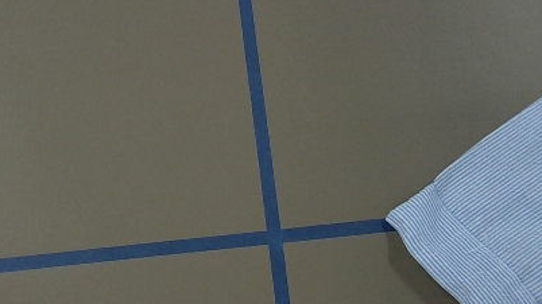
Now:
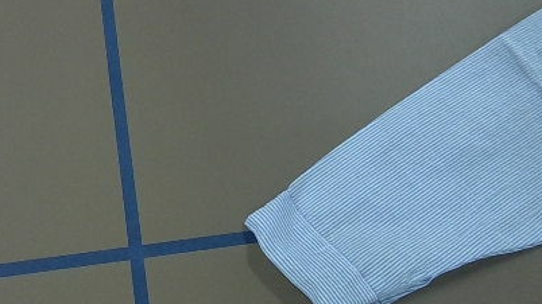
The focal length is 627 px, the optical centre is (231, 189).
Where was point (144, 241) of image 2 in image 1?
[283, 225]
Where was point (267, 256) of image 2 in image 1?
[413, 256]
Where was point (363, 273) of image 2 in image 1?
[521, 277]
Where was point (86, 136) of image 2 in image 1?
[221, 115]
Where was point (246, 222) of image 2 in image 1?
[388, 217]
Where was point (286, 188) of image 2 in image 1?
[432, 181]
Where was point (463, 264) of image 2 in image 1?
out of view
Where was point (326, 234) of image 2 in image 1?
[479, 229]
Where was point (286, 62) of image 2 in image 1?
[435, 39]
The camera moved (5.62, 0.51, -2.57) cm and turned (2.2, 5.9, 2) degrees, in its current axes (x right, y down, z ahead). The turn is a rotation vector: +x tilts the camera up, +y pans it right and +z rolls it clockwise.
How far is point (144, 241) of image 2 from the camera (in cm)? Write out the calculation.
In image 1: (283, 225)
Lens distortion: small
Corrected for the turn = (283, 225) rotated by (-2.2, -5.9, -2) degrees = (220, 248)
Disparity in x = 220 - 144 = 76 px
Pixels from centre = 220 - 231 = -11 px
Depth = (focal length * move right - pixels from centre * move ahead) / disparity = (627 * 5.62 - (-11) * (-2.57)) / 76 = (3523.74 - 28.27) / 76 = 3495.47 / 76 = 46.0 cm
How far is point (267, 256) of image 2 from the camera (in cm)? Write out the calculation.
In image 1: (413, 256)
Lens distortion: small
Corrected for the turn = (413, 256) rotated by (-2.2, -5.9, -2) degrees = (348, 273)
Disparity in x = 348 - 267 = 81 px
Pixels from centre = 348 - 231 = 117 px
Depth = (focal length * move right - pixels from centre * move ahead) / disparity = (627 * 5.62 - 117 * (-2.57)) / 81 = (3523.74 - (-300.69)) / 81 = 3824.43 / 81 = 47.2 cm
